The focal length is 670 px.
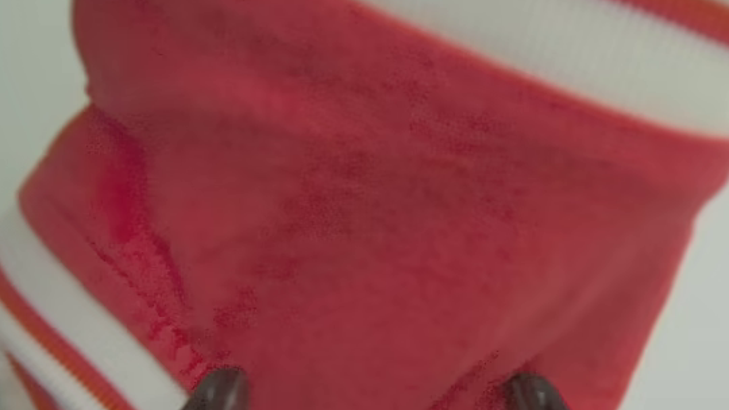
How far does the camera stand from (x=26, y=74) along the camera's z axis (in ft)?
2.265

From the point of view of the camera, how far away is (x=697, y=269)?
22.22 inches

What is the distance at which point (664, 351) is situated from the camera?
57.6 centimetres

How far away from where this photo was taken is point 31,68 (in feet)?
2.271
